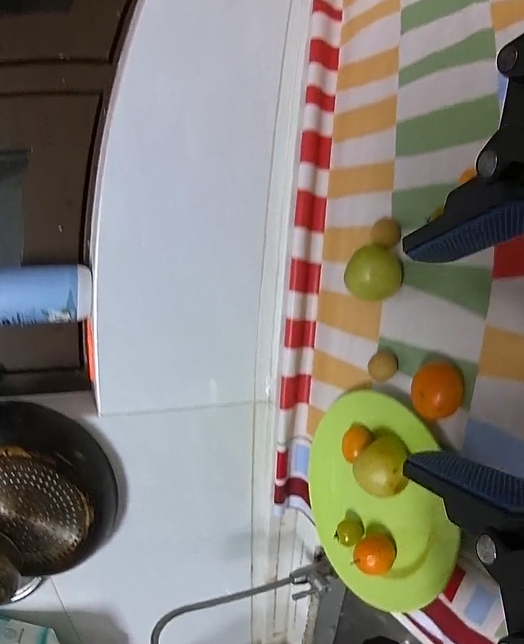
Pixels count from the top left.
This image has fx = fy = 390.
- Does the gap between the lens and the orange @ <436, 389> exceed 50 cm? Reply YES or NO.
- NO
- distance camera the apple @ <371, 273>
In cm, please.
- approx. 30.3 cm
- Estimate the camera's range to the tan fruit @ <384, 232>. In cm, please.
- approx. 31.2 cm
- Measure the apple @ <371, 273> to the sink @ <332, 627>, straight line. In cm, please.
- approx. 49.8 cm
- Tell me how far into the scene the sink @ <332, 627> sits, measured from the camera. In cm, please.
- approx. 43.1 cm
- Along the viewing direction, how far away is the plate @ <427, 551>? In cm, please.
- approx. 26.0 cm
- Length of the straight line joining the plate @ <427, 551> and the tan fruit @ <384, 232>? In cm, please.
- approx. 27.3 cm
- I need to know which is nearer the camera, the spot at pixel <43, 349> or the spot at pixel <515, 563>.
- the spot at pixel <515, 563>
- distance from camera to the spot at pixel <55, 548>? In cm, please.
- approx. 33.0 cm
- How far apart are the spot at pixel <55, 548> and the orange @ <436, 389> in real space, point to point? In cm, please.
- approx. 41.4 cm
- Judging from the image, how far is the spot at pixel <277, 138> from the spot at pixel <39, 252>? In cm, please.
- approx. 29.7 cm
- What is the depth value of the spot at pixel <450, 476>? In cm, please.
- approx. 8.5 cm
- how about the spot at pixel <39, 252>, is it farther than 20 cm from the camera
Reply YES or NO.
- YES
